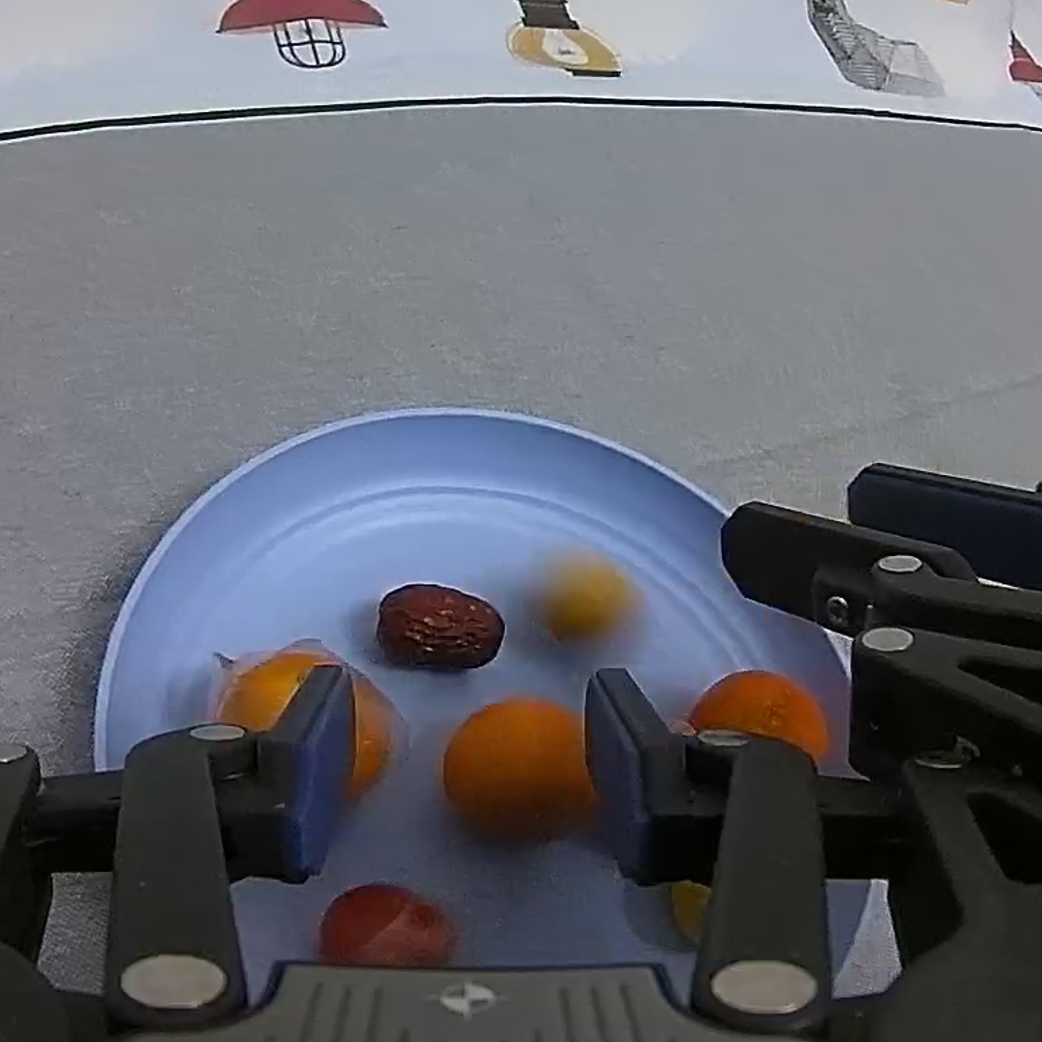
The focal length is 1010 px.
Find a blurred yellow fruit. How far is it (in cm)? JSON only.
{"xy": [590, 602], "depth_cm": 27.7}
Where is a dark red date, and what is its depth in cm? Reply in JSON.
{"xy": [439, 625], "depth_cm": 24.9}
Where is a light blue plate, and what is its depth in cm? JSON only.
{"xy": [371, 454], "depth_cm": 27.9}
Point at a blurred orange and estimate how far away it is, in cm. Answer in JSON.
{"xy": [516, 767], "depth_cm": 22.5}
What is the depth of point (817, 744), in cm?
24.7
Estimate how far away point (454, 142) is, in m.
0.42
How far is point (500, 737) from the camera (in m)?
0.23
